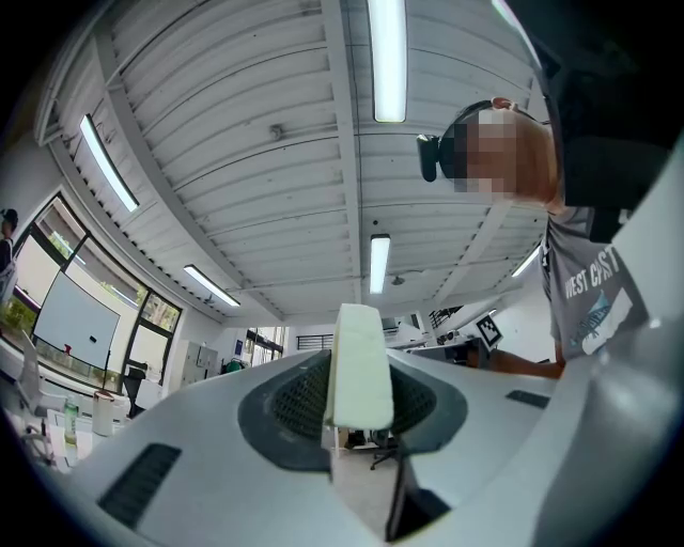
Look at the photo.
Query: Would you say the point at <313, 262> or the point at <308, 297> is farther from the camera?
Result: point at <308, 297>
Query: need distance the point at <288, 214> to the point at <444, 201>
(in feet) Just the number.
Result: 5.9
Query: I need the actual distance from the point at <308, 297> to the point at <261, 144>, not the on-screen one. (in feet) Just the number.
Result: 8.9
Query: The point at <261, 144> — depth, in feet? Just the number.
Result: 3.5
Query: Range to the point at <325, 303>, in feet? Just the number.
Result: 11.6
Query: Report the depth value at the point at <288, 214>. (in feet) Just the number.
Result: 5.5
